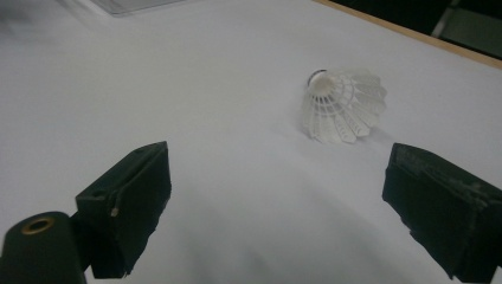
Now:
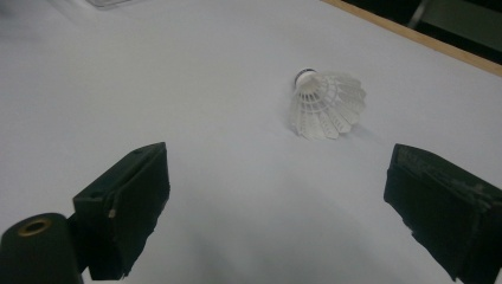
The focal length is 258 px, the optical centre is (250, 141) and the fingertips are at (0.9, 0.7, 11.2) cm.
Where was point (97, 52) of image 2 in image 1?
[107, 55]
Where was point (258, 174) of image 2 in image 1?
[265, 177]
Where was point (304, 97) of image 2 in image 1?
[318, 100]
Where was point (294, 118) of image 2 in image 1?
[306, 119]
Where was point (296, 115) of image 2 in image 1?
[309, 116]
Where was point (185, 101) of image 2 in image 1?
[192, 102]
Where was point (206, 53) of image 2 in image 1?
[217, 57]
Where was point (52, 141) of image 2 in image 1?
[50, 138]
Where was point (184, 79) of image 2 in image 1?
[192, 81]
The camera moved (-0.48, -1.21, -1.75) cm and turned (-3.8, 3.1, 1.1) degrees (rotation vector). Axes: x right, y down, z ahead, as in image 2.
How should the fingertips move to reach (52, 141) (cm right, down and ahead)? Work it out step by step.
Match in image 1: (50, 138)
Lens distortion: small
Without the rotation = (50, 138) rotated by (3.8, -3.1, -1.1) degrees = (26, 124)
Shift in x = 26 - 52 = -26 px
Pixels from centre = 26 - 250 = -224 px
Depth = (focal length * move right - pixels from centre * move ahead) / shift = (258 * (-0.48) - (-224) * (-1.75)) / (-26) = (-123.84 - 392) / (-26) = -515.84 / (-26) = 19.8 cm
Right of the camera = (x - centre x) * depth / focal length = (52 - 250) * 19.8 / 258 = -15.2 cm
Down from the camera = (y - centre y) * depth / focal length = (141 - 141) * 19.8 / 258 = 0.0 cm
From the fingertips = (right, down, depth) - fingertips = (-15.2, 0.0, 19.8) - (0.9, 0.7, 11.2) = (-16.1, -0.7, 8.6) cm
Would closing now pinch that exact spot? no
